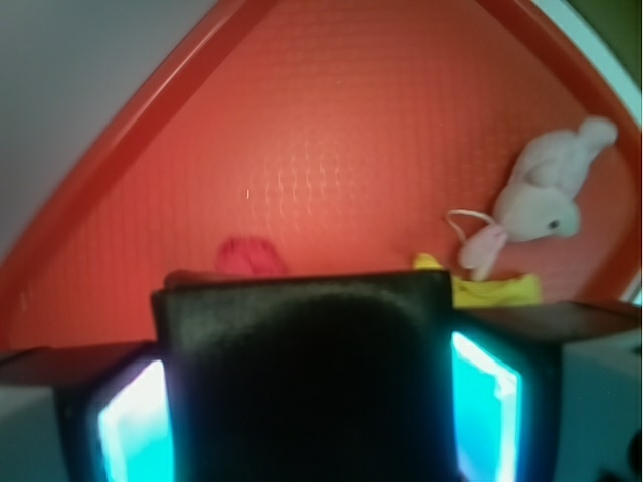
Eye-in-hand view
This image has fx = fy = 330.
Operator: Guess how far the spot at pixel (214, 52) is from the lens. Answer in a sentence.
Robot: Along the camera's viewing axis, the spot at pixel (214, 52) is 0.172 metres out.
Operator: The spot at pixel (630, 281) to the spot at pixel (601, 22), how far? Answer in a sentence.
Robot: Measured in 3D, the distance from the spot at pixel (630, 281) to the spot at pixel (601, 22) is 0.173 metres.
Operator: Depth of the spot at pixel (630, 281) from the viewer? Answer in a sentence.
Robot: The spot at pixel (630, 281) sits 0.196 metres from the camera.
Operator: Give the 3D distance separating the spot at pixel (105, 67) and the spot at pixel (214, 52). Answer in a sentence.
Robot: The straight-line distance between the spot at pixel (105, 67) and the spot at pixel (214, 52) is 0.062 metres.
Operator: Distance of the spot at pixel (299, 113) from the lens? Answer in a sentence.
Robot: The estimated depth of the spot at pixel (299, 113) from the camera is 0.183 metres.
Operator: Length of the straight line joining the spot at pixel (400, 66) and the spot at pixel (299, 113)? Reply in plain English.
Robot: Straight-line distance, the spot at pixel (400, 66) to the spot at pixel (299, 113): 0.064 metres.
